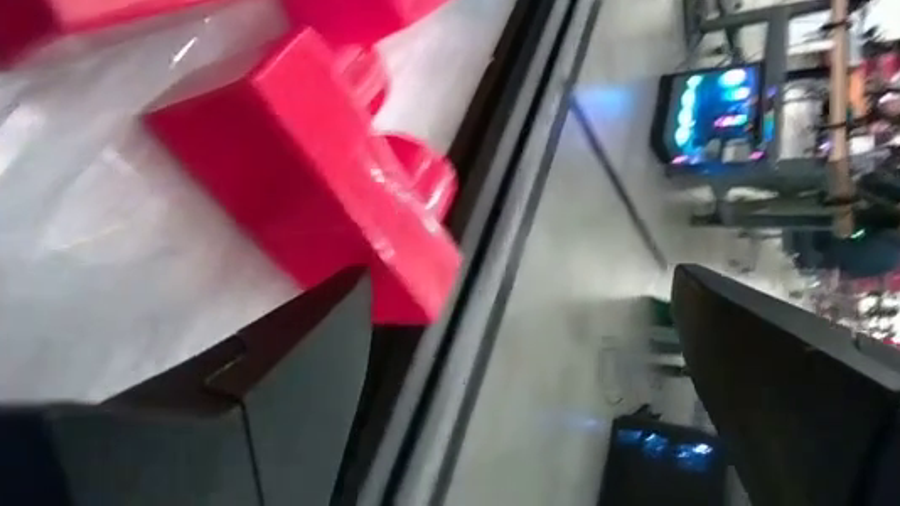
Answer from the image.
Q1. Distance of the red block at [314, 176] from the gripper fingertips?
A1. approximately 4.6 cm

